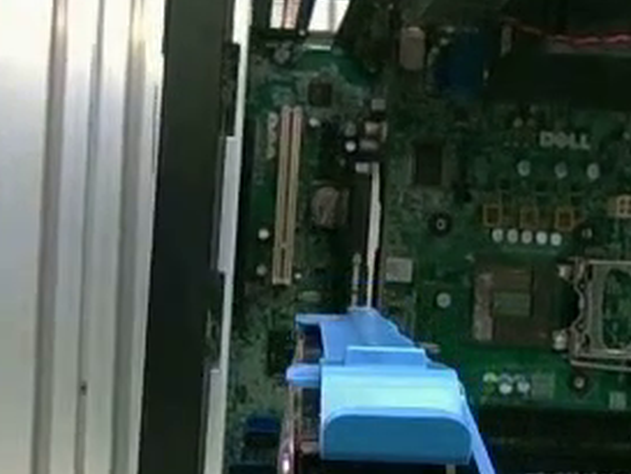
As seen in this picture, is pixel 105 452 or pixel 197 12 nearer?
pixel 197 12

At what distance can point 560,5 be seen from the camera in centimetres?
32.1

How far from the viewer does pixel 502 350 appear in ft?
1.506

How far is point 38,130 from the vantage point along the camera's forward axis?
1.527 ft

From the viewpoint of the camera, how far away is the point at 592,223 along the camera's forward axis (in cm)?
46.3

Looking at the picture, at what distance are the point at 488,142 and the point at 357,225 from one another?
4.39 inches

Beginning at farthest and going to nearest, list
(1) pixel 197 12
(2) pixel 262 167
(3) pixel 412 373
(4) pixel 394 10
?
(2) pixel 262 167, (4) pixel 394 10, (1) pixel 197 12, (3) pixel 412 373

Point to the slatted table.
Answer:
[35,237]

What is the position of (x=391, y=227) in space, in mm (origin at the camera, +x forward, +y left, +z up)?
(457, -38, 5)

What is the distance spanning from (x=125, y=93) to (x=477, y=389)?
23.2 cm

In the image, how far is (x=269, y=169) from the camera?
0.450m

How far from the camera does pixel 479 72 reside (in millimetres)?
447

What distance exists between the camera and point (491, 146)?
46.1 centimetres

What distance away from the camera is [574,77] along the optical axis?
35.9 cm

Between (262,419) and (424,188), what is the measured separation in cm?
13.8

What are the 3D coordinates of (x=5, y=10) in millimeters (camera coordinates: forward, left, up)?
(465, 159, 116)

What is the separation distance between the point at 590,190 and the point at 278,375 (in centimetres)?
18.2
